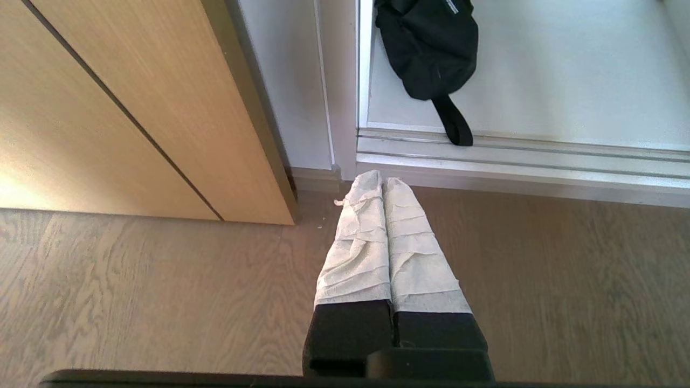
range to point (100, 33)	0.321 metres
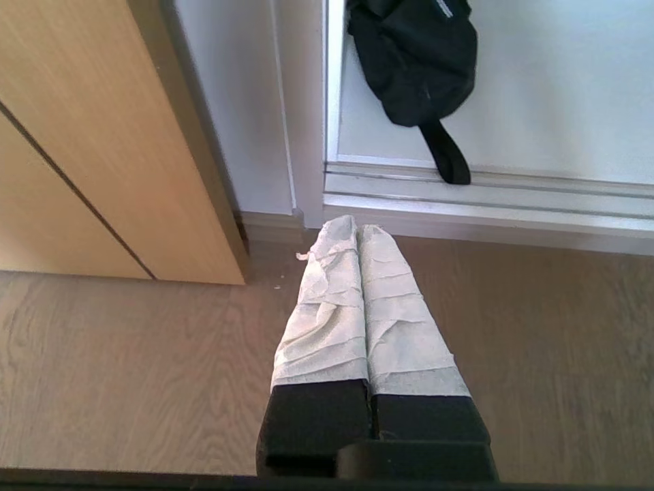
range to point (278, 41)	0.449 metres
